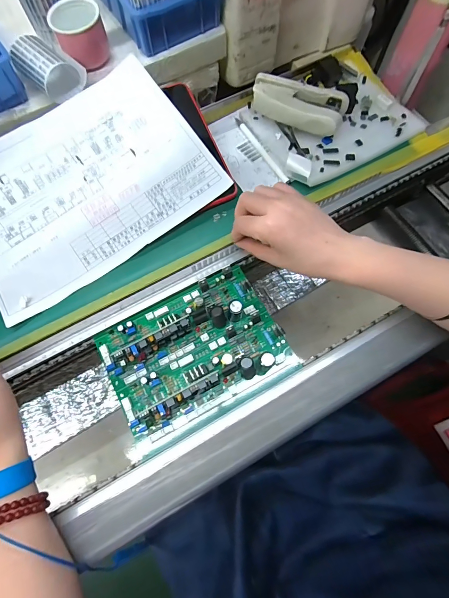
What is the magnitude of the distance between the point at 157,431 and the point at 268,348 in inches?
5.41

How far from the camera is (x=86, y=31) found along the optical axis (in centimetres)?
39.6

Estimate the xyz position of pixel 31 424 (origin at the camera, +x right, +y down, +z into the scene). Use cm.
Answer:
(-24.1, 15.6, 40.9)

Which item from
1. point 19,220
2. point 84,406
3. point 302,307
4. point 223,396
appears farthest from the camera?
point 302,307

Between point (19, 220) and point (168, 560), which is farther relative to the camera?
point (168, 560)

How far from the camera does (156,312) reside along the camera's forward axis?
35.6cm

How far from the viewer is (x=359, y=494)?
15.68 inches

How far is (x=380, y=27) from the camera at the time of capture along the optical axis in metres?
0.629

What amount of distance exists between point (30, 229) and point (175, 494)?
0.322m

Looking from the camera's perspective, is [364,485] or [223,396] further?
[364,485]

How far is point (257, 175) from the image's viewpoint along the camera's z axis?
41.5 centimetres

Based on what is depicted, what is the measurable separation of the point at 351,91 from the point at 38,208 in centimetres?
42.3

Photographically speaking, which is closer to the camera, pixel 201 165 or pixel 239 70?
pixel 201 165

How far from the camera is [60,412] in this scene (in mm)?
416

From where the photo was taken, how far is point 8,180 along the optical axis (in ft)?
1.223

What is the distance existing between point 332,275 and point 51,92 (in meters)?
0.415

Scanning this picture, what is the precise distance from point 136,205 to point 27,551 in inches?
12.96

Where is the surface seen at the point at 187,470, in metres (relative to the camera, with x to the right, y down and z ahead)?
(-0.034, 0.154, 0.300)

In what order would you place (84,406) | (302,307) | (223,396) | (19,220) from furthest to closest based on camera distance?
(302,307) > (84,406) > (19,220) > (223,396)

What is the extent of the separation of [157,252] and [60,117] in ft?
0.669

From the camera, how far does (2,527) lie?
240 millimetres

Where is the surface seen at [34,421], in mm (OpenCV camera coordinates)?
(-238, 153, 409)

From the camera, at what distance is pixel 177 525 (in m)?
0.429
